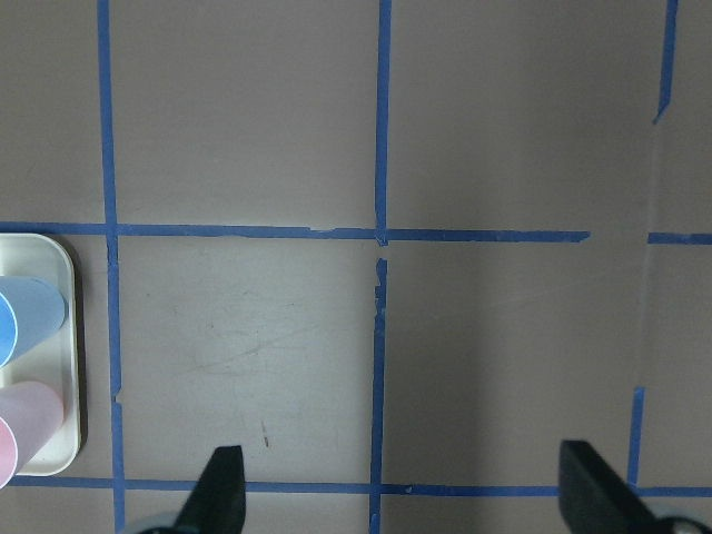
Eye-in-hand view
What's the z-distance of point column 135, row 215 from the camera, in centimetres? approx. 45.9 centimetres
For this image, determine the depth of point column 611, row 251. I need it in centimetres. approx. 46.2 centimetres
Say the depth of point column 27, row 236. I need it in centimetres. approx. 45.1 centimetres
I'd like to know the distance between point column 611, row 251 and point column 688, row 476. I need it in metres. approx. 0.231 metres
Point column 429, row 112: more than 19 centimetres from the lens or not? yes
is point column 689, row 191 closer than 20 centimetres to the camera no
